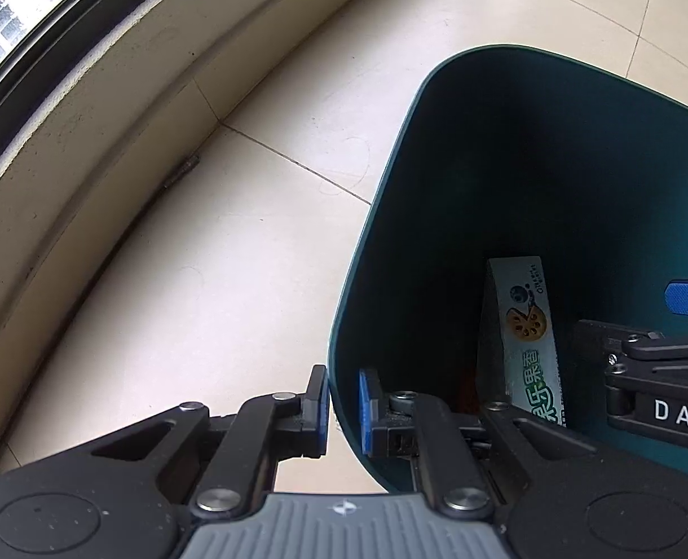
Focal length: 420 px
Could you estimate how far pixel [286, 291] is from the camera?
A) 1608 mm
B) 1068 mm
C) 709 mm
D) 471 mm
D) 471 mm
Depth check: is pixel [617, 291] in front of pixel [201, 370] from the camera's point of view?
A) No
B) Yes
B) Yes
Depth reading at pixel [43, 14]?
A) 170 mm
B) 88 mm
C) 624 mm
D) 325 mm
D) 325 mm
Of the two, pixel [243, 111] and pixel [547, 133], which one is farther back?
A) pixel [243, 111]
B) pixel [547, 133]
A) pixel [243, 111]
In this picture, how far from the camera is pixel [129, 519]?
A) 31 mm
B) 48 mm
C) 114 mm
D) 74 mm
B) 48 mm
